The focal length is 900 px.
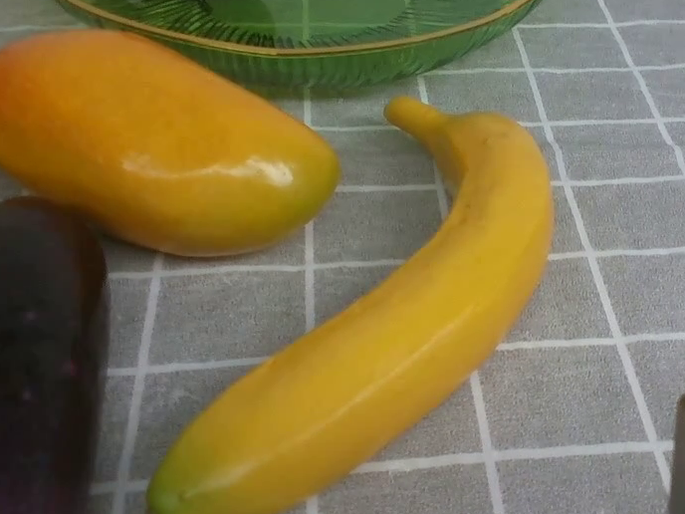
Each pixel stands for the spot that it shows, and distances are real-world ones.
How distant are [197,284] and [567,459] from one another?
0.428 ft

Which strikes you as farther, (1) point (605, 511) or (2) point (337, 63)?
(2) point (337, 63)

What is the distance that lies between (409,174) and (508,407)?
11.1 centimetres

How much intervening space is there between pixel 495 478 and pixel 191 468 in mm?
82

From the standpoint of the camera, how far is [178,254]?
0.297 meters

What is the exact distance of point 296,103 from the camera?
1.223 feet

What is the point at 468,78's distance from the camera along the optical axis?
1.264 feet

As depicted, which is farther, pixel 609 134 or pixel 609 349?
pixel 609 134

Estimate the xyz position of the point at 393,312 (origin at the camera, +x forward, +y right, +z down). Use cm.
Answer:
(23.4, 1.3, 1.4)

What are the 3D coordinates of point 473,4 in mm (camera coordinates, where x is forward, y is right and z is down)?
(420, 61, -119)

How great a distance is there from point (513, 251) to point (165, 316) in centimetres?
11.2

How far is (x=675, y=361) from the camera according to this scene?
26.8cm

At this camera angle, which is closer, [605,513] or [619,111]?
[605,513]

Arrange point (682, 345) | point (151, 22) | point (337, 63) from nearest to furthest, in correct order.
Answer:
1. point (682, 345)
2. point (337, 63)
3. point (151, 22)

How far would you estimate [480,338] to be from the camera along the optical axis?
0.240m

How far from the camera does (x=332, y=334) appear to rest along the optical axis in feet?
0.766

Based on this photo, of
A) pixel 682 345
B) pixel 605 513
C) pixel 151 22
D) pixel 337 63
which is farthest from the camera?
pixel 151 22

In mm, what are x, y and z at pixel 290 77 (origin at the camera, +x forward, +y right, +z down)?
(356, -20, -70)

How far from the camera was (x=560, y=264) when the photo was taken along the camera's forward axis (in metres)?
0.300

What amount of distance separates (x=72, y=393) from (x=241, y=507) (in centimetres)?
4.8

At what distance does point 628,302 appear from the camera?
286 mm

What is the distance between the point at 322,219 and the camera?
0.321 meters

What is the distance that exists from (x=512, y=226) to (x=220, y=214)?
89 mm
